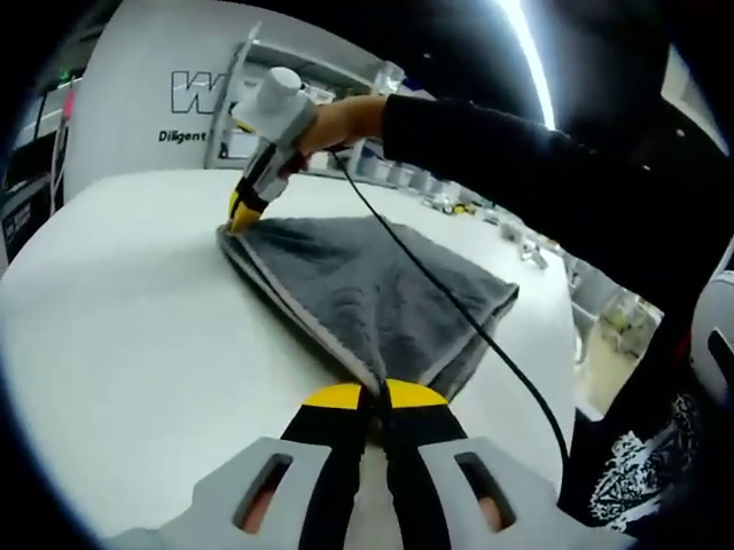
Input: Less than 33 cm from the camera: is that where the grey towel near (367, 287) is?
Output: Yes.
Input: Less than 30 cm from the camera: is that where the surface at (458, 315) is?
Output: Yes.
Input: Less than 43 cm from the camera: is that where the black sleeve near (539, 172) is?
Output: Yes.
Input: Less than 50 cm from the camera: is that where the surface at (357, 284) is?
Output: Yes.
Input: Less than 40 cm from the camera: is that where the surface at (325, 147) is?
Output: Yes.
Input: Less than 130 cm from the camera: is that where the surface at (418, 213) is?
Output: Yes.
